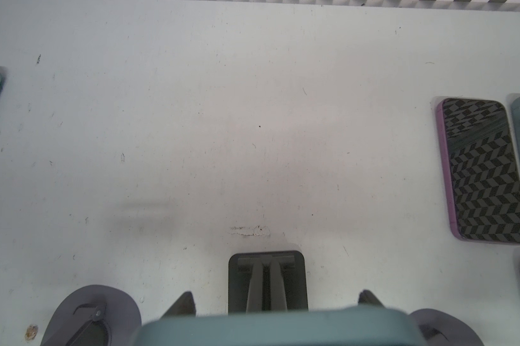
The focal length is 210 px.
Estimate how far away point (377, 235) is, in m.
0.213
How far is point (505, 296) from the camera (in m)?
0.200
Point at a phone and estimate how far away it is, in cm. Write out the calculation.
Pixel: (488, 216)
Edges: (473, 99), (491, 242)
Size in the image = sqrt((491 - 473)^2 + (242 - 99)^2) = 144 px
Real size: about 15.0 cm
Distance from the camera = focal length * real size / size in the image = 210 * 15.0 / 144 = 21.9 cm
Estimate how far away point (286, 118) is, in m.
0.246
